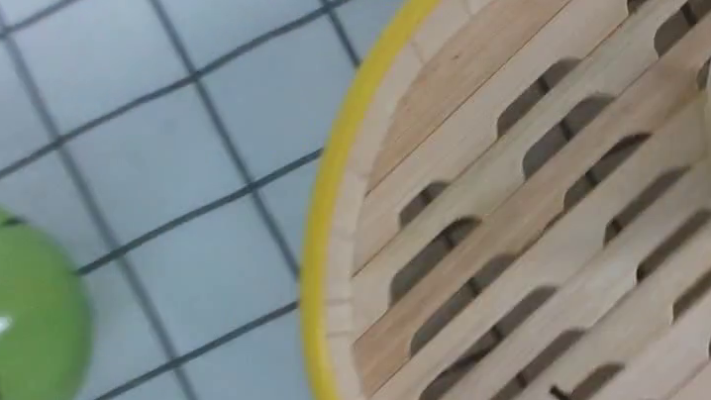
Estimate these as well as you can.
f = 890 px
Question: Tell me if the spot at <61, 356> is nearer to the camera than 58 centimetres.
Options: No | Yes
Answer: Yes

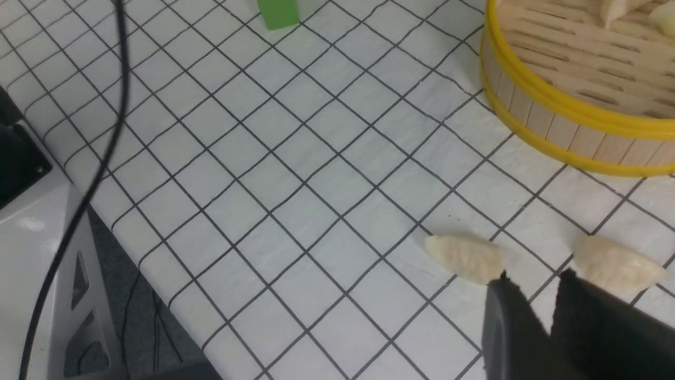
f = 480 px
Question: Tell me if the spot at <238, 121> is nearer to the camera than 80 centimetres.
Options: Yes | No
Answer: Yes

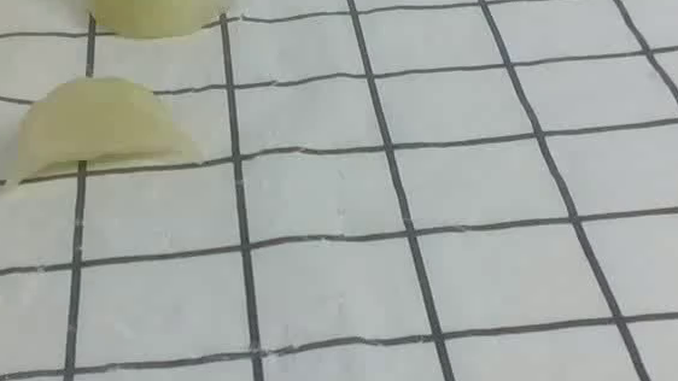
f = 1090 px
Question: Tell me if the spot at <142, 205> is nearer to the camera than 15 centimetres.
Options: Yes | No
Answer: No

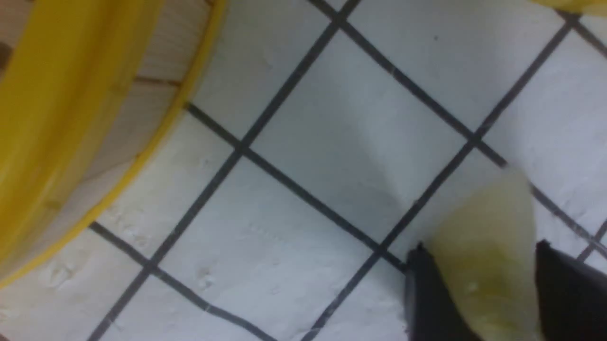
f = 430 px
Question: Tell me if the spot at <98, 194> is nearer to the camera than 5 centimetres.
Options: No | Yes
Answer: No

